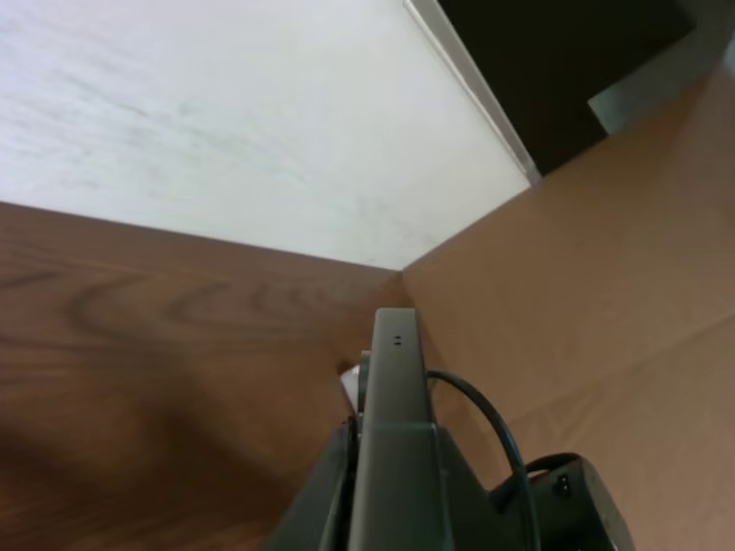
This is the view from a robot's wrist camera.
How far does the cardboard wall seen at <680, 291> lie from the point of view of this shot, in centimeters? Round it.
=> 87 cm.
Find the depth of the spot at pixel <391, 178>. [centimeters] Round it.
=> About 73 cm.
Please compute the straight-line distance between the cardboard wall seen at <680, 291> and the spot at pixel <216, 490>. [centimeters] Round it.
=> Roughly 84 cm.
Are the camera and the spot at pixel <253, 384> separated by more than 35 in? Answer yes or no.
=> no
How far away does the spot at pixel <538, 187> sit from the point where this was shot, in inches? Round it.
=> Roughly 40 in.
